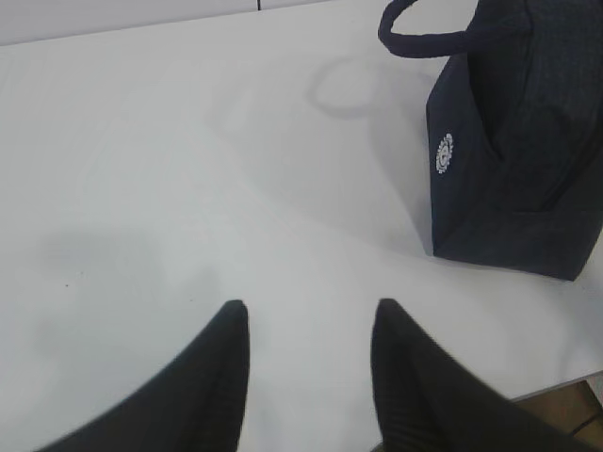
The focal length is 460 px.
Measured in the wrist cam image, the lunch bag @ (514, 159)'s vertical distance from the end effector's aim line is 0.004 meters up.
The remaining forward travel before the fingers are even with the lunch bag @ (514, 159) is 0.161 meters.
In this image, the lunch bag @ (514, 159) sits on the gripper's right.
